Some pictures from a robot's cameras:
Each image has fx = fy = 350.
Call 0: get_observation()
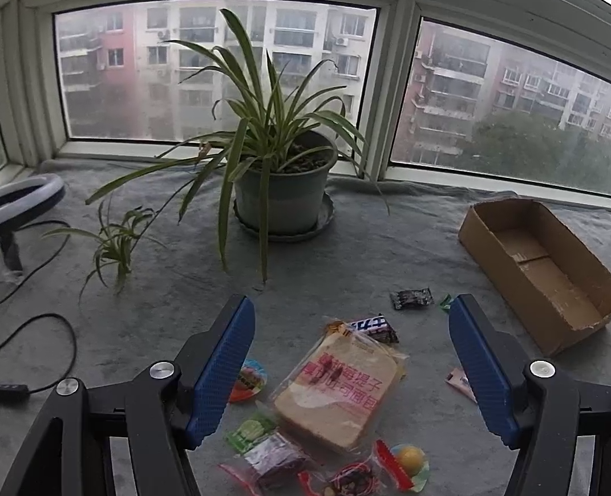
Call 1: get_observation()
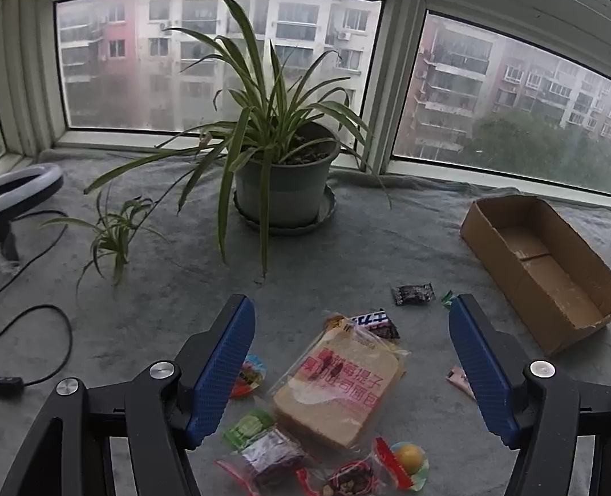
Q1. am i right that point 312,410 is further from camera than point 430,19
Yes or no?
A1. No

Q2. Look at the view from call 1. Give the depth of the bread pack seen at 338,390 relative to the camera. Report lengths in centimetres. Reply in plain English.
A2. Looking through the camera, the bread pack seen at 338,390 is about 28.6 centimeters away.

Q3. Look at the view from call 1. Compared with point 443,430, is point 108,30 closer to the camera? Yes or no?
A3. No

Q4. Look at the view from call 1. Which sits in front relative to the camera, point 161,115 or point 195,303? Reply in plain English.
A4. Looking at point 161,115 and point 195,303, the camera sits closer to point 195,303.

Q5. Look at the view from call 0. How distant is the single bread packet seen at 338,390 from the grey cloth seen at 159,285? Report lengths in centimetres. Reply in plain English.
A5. The real-world distance between the grey cloth seen at 159,285 and the single bread packet seen at 338,390 is approximately 25.4 centimeters.

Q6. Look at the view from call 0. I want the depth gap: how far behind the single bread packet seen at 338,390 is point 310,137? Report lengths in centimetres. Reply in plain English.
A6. Subtracting the depth of the single bread packet seen at 338,390 from that of point 310,137 gives 20.8 centimeters.

